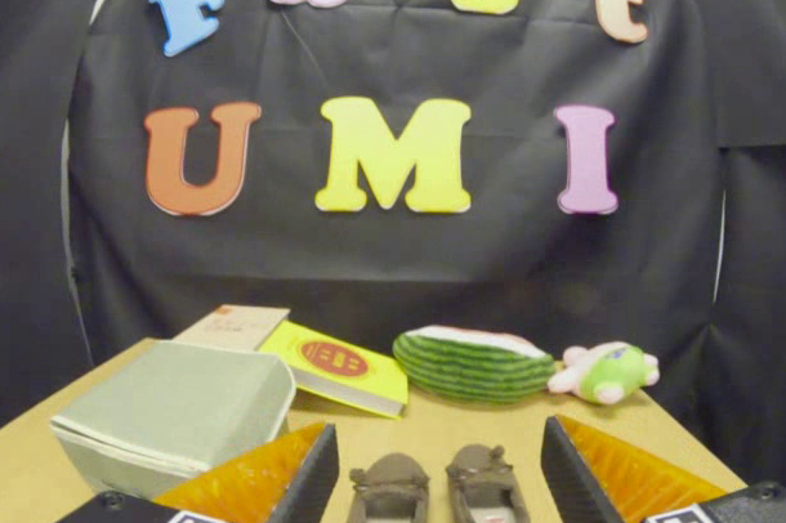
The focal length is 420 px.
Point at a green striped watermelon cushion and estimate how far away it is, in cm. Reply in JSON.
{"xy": [470, 363], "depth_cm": 71.5}
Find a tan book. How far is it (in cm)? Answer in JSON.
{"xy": [232, 325], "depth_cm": 77.0}
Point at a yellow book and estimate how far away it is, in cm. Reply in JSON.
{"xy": [338, 367], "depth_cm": 71.8}
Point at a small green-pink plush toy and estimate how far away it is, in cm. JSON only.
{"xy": [608, 371], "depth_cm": 68.0}
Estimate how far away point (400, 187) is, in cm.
97.5
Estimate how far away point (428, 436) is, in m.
0.644
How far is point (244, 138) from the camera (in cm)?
92.9
